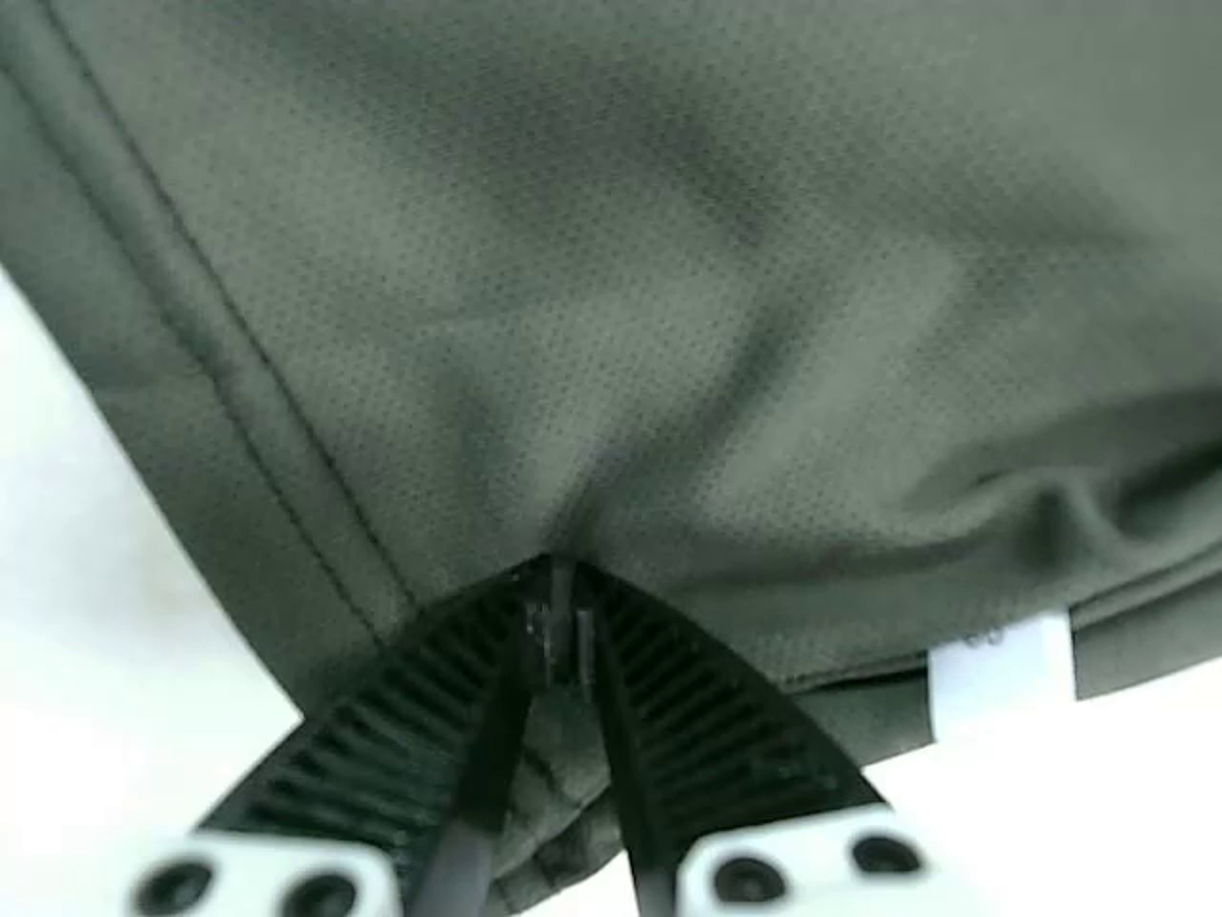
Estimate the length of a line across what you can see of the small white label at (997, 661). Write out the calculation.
Physical span ≈ 1.4 cm
Opposite edges: (989, 631), (1013, 718)
Span in pixels = √((1013 - 989)² + (718 - 631)²) = 90 px
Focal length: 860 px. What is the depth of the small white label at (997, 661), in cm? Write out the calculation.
Distance = focal length × physical span / span in pixels = 860 × 1.4 / 90 = 13.4 cm
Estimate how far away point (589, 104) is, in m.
0.094
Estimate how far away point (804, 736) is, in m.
0.087
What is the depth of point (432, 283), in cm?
10.2
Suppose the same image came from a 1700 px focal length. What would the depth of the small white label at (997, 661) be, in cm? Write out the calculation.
Distance = focal length × physical span / span in pixels = 1700 × 1.4 / 90 = 26.4 cm
